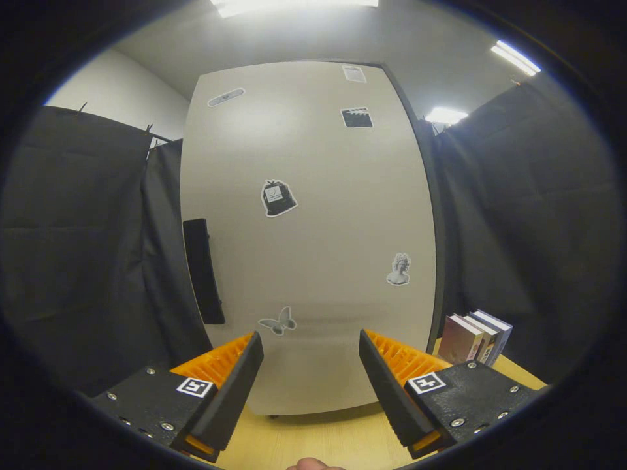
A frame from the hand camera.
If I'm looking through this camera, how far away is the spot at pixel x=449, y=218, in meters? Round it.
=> That's 0.88 meters.
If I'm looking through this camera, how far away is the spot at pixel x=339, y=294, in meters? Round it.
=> That's 0.24 meters.
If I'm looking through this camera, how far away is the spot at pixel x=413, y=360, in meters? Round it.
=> That's 0.09 meters.
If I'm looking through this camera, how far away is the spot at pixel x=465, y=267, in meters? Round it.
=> That's 0.79 meters.
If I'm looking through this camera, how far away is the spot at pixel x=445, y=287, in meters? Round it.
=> That's 0.85 meters.
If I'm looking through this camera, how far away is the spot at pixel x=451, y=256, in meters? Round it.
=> That's 0.85 meters.
